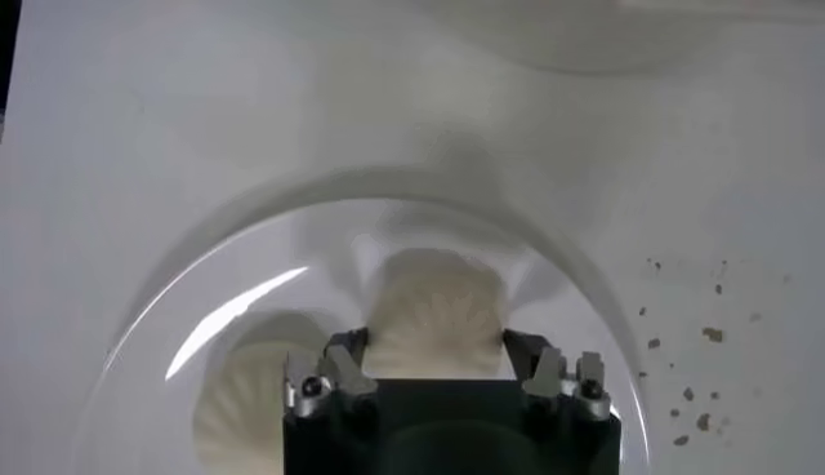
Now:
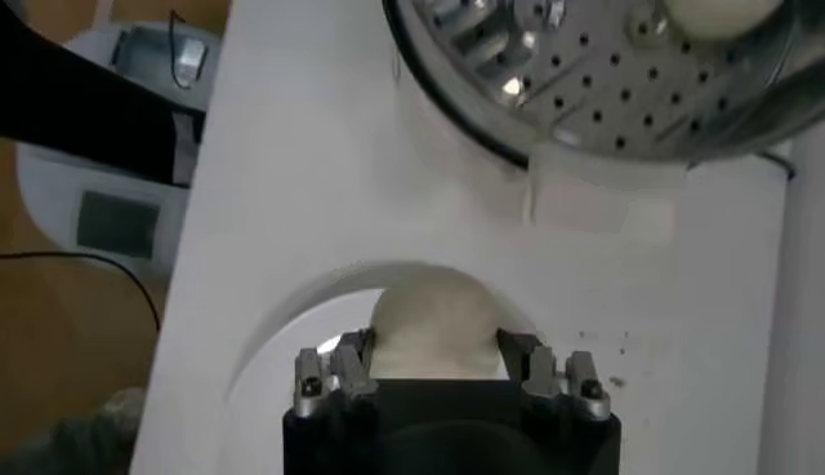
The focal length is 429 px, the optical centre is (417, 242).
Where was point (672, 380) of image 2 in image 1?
[792, 327]
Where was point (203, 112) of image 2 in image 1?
hidden
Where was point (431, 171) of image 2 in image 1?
[416, 22]
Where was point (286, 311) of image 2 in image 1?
[194, 252]
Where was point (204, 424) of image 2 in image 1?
[66, 441]
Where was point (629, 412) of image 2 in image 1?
[732, 379]
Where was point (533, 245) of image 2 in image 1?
[579, 134]
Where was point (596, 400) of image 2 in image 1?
on the gripper
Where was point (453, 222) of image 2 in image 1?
[454, 101]
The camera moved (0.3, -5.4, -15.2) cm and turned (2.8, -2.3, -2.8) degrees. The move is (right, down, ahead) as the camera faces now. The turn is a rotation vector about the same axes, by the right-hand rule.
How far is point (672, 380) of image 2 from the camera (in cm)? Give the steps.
Match in image 1: (792, 327)
Lens distortion: small
Corrected for the turn = (792, 327) rotated by (-2.8, 2.3, 2.8) degrees = (823, 372)
Disparity in x = 823 - 672 = 151 px
Pixels from centre = 823 - 417 = 406 px
Depth = (focal length * move right - pixels from centre * move ahead) / disparity = (429 * 0.3 - 406 * (-15.2)) / 151 = (128.7 - (-6171.2)) / 151 = 6299.9 / 151 = 41.7 cm
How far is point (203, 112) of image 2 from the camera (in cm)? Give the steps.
Match in image 1: hidden, so can't triangulate
Depth ~ 94.8 cm
